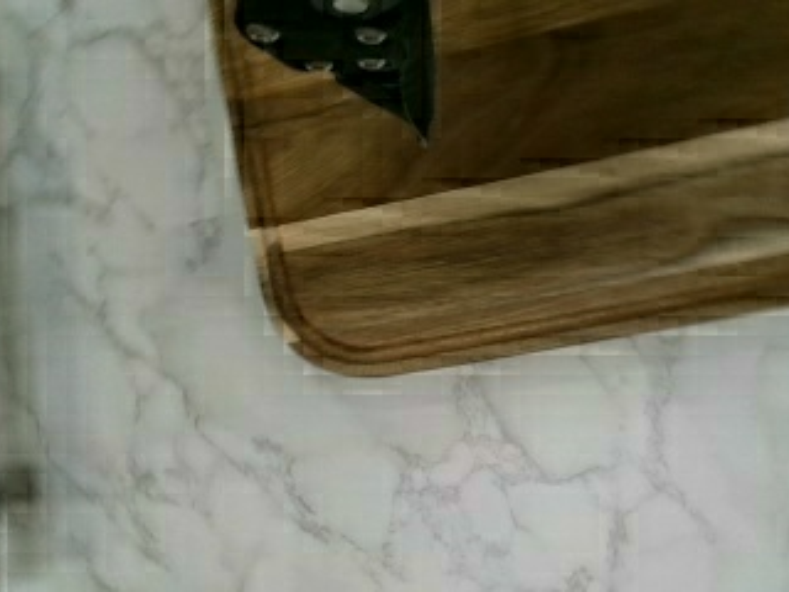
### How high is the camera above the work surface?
The camera is at 39.9 cm.

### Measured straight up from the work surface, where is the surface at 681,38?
Its height is 1.6 cm.

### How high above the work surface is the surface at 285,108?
Its height is 1.6 cm.

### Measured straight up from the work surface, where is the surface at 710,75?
Its height is 1.5 cm.

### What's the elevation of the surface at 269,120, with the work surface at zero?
Its height is 1.5 cm.

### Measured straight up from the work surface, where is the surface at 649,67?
It's 1.5 cm up.

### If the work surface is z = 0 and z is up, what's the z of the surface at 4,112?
It's 0.0 cm up.

